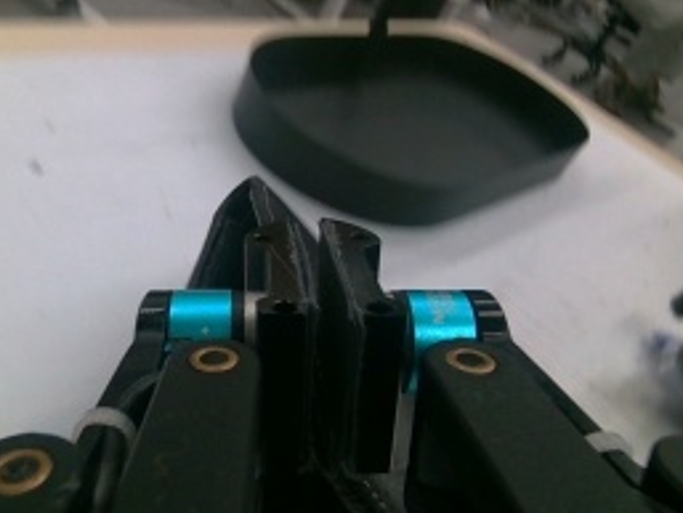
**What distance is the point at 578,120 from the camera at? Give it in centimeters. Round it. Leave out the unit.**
46

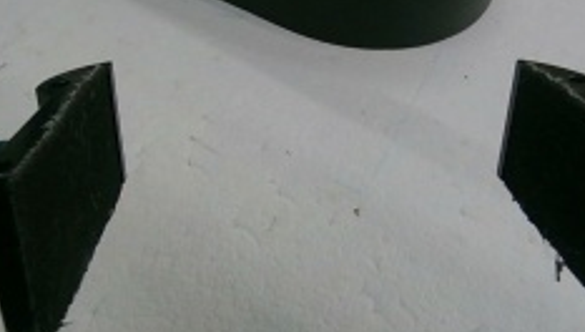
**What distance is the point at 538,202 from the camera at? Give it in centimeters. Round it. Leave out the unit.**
10

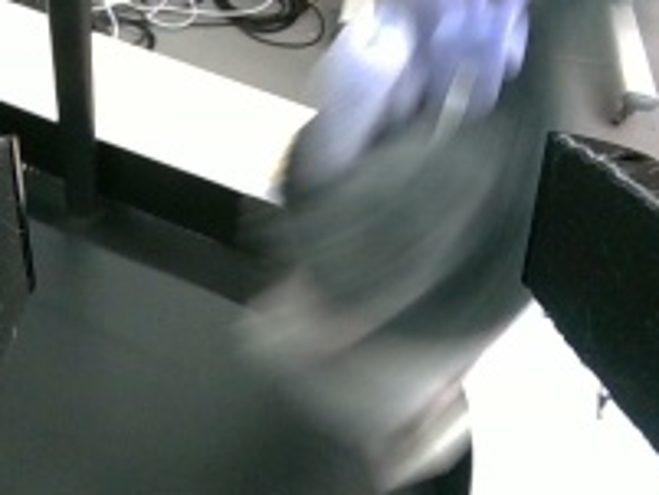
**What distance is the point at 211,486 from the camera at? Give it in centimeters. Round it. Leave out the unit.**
20

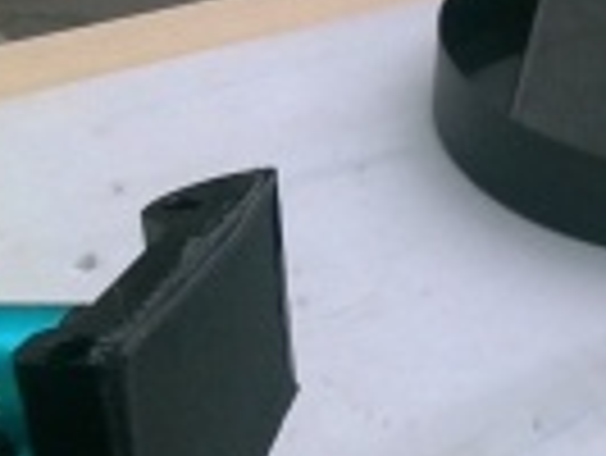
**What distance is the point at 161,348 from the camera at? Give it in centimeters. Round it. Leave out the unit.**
8

